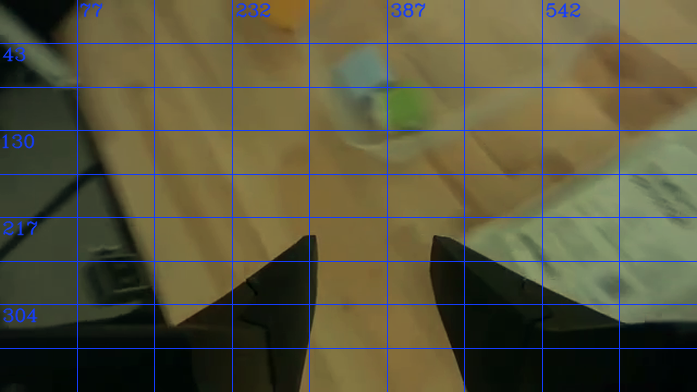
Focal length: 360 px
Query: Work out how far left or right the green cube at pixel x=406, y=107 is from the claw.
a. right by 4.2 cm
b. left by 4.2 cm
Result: a. right by 4.2 cm
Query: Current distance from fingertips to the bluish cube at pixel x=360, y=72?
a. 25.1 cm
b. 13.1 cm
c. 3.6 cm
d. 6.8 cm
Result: a. 25.1 cm
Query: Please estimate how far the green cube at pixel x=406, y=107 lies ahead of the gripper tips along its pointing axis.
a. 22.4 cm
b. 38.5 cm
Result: a. 22.4 cm
